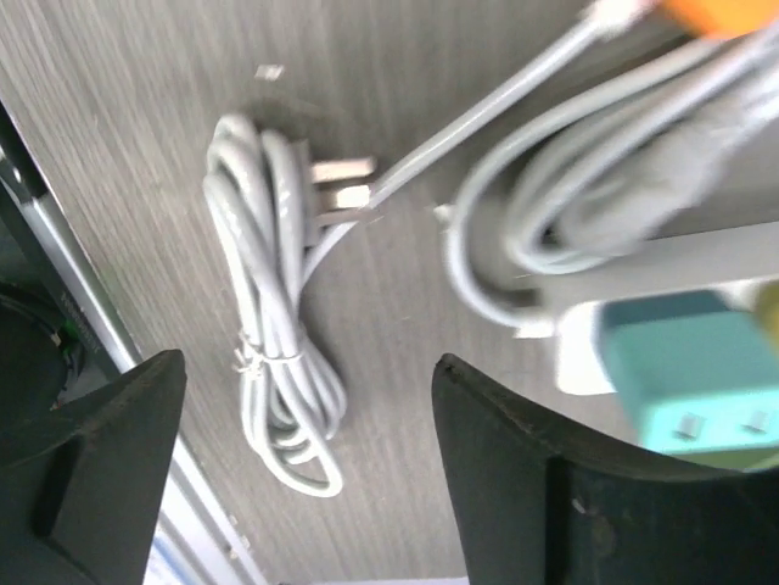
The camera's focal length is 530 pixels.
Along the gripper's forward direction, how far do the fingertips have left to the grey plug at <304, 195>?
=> 6.6 centimetres
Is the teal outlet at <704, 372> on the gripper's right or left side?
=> right
